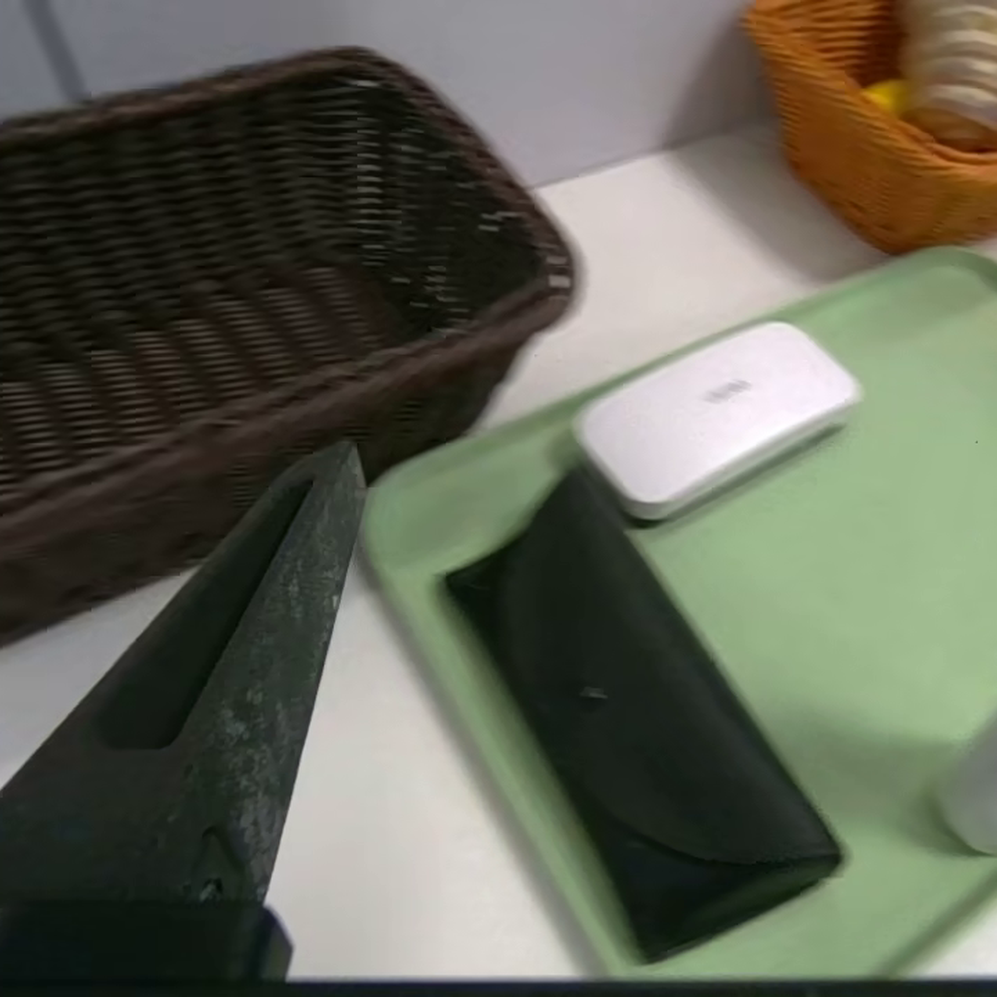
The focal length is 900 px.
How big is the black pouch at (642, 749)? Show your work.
True span ~ 15.4 cm
Edges: (508, 543), (752, 917)
Span in pixels = sqrt((752 - 508)**2 + (917 - 543)**2) = 447 px
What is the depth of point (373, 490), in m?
0.371
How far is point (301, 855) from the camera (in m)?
0.298
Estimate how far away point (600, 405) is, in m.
0.392
